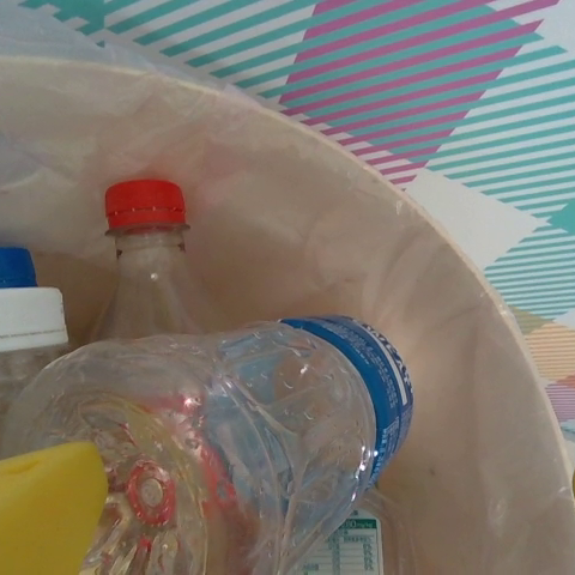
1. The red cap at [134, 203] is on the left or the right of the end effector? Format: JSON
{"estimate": "left"}
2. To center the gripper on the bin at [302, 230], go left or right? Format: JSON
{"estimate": "left"}
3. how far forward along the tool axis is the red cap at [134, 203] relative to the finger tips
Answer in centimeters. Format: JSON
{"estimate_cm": 10.9}
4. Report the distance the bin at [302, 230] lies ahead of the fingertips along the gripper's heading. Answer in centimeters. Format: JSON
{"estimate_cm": 12.5}
